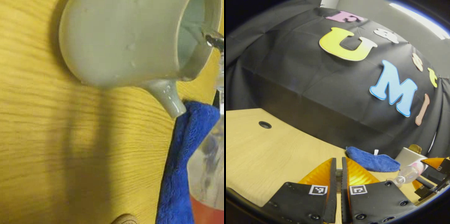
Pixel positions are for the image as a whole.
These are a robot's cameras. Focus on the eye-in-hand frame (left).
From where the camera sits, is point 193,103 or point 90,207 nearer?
point 90,207

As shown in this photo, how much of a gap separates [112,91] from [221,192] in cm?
13.8

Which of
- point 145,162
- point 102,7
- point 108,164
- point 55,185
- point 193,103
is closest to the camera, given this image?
point 102,7

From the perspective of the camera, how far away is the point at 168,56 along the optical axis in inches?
3.61

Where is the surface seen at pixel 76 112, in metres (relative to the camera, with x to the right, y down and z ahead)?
(-0.026, -0.001, 0.165)

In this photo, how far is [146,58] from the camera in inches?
3.84

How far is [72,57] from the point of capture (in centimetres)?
11.9

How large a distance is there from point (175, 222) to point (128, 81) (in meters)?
0.301

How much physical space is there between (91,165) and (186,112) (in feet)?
0.540

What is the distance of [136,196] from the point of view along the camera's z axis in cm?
25.3

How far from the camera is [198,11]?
0.122 m

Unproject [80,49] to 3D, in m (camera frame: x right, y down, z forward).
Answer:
(-0.019, -0.033, 0.114)

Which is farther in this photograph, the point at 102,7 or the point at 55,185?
the point at 55,185

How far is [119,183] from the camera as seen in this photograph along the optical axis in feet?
0.734

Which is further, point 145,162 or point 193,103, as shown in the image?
point 193,103

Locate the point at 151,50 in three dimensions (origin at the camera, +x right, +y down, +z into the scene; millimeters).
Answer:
(14, -28, 94)

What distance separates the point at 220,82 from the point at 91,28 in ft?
0.217

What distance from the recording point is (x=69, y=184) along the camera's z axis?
0.167 meters

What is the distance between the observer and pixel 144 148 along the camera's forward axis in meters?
0.260

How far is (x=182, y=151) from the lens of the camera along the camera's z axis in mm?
295

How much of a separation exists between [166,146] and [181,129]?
3.2 centimetres

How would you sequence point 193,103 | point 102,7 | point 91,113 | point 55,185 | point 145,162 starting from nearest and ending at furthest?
point 102,7, point 55,185, point 91,113, point 145,162, point 193,103

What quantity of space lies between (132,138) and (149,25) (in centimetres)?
16.0
